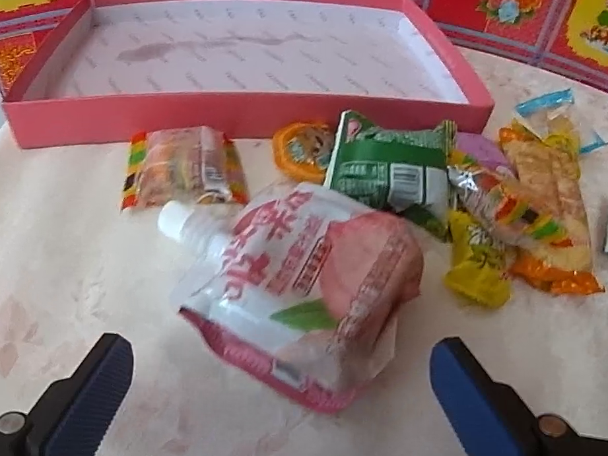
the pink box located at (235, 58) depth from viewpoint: 26.3 centimeters
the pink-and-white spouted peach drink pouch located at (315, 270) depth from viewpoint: 13.1 centimeters
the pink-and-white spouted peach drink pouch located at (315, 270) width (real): 5.7 centimeters
